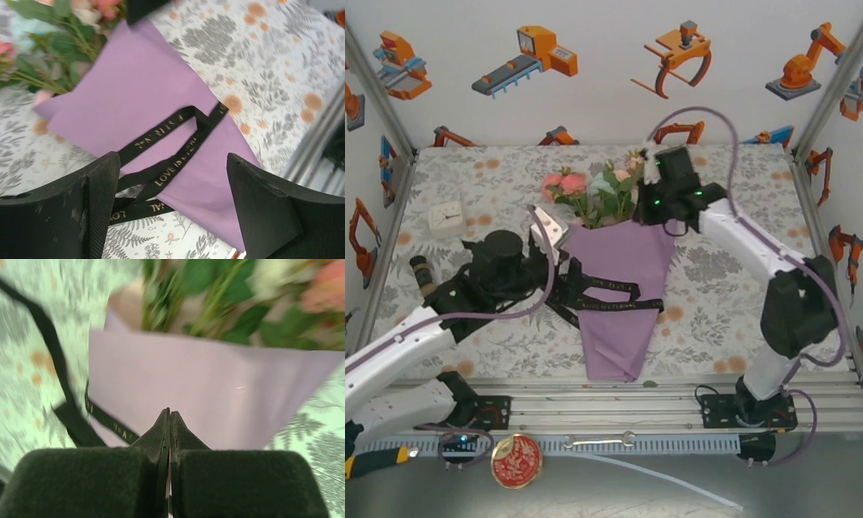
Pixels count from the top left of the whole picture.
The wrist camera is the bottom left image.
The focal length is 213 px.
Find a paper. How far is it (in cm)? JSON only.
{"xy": [216, 394], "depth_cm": 23.2}
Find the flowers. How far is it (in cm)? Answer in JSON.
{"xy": [226, 297], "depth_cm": 22.5}
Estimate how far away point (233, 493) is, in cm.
3.0
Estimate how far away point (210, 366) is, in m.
0.23
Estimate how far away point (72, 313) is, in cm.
34.2
